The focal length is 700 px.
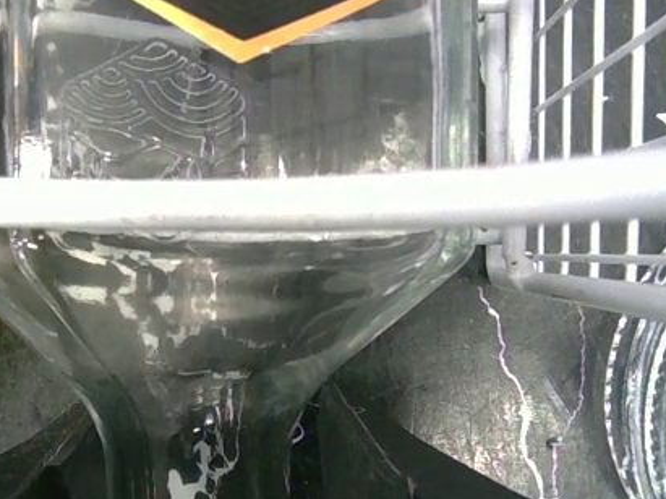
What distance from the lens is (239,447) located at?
9.8 centimetres

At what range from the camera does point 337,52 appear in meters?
0.08

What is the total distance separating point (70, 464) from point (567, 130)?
0.366 ft

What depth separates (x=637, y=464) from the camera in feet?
0.51

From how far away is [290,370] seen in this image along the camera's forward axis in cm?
9.3

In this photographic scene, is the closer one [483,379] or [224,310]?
[224,310]

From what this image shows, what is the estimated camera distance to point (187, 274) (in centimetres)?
7.9

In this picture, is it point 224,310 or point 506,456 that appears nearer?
point 224,310

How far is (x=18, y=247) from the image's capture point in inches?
2.99

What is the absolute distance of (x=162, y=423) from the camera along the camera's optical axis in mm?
93

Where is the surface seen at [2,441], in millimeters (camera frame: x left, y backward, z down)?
(77, -152, 45)

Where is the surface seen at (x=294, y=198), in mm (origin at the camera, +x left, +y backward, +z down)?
(4, -68, -5)

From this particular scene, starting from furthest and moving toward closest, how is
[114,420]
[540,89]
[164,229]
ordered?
[540,89] → [114,420] → [164,229]

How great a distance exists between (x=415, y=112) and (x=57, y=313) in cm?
4.9

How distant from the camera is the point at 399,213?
6.6 cm

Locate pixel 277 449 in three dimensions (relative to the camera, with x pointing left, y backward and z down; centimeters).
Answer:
(0.8, -10.4, 3.0)

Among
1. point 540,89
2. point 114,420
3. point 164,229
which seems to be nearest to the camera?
point 164,229

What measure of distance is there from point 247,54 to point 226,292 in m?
0.03

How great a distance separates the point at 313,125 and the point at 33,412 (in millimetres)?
111

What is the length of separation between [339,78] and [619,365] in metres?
0.10

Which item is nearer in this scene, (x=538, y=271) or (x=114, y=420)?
(x=114, y=420)

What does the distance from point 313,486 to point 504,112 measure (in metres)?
0.09

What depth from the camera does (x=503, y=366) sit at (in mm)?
155
